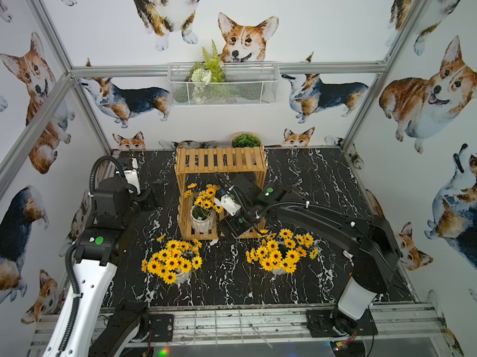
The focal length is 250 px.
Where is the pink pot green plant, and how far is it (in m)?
(242, 139), 1.112 m
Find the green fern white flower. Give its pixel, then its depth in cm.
(207, 71), 83.1 cm
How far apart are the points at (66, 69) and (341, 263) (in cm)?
121.2
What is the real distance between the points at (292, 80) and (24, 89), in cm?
92.5
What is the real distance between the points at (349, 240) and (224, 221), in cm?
33.7
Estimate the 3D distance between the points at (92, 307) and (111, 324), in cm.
22.0
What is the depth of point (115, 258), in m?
0.481
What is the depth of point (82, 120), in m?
1.066
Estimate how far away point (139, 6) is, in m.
0.802
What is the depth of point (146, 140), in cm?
123.9
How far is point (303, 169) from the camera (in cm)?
116.5
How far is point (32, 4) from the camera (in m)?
0.755
